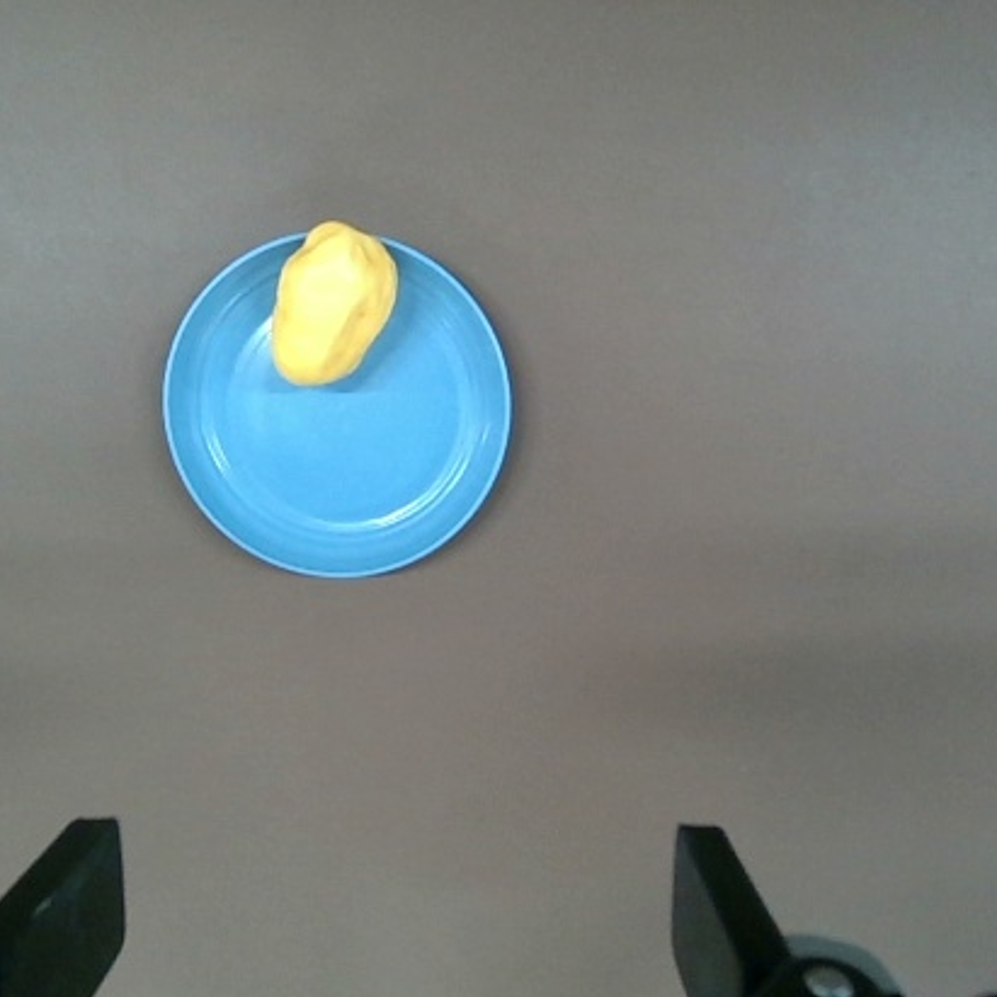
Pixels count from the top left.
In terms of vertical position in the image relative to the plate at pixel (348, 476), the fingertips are further down.
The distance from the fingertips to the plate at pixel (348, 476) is 41.0 cm.
